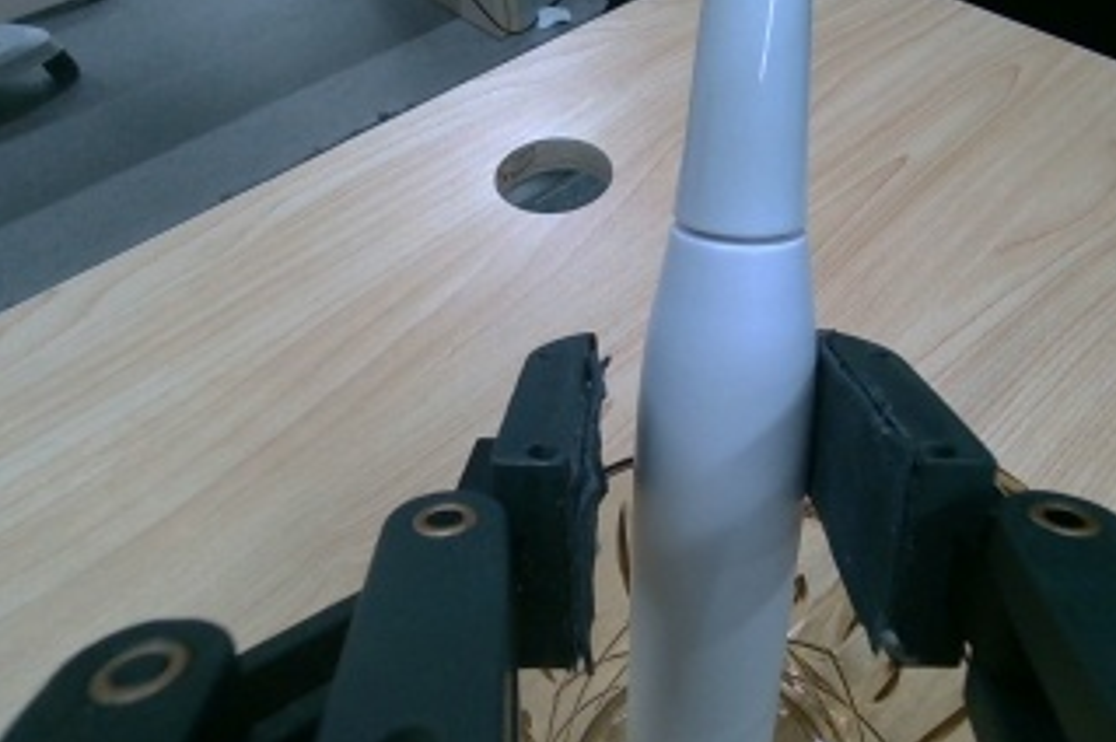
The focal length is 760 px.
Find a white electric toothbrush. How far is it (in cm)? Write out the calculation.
Position in the image: (732, 334)
Edge pixels: (650, 347), (814, 360)
Size in pixels = √((814 - 650)² + (360 - 347)²) = 165 px
Real size ≈ 2.0 cm
Distance = focal length × real size / size in pixels = 760 × 2.0 / 165 = 9.2 cm
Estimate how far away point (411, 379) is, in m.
0.26
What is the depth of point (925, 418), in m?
0.08
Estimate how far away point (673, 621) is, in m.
0.10
